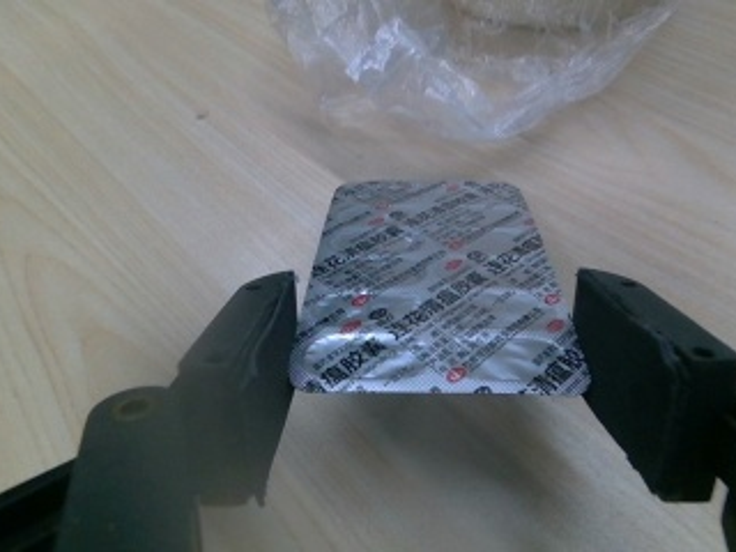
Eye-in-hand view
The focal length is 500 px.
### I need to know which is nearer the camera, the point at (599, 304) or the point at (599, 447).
point at (599, 304)

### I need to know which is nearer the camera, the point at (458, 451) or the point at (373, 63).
point at (458, 451)

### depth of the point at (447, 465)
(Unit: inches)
4.8

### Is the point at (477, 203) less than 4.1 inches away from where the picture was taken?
No

